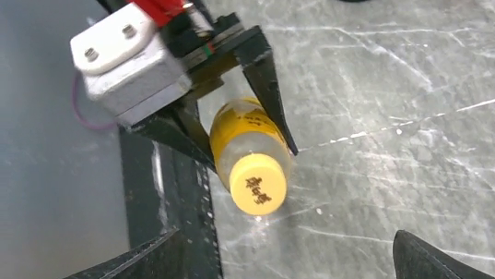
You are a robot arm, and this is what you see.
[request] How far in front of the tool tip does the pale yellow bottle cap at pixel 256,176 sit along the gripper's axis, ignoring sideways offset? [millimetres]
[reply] 43
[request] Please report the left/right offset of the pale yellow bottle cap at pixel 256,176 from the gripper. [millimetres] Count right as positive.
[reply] -18
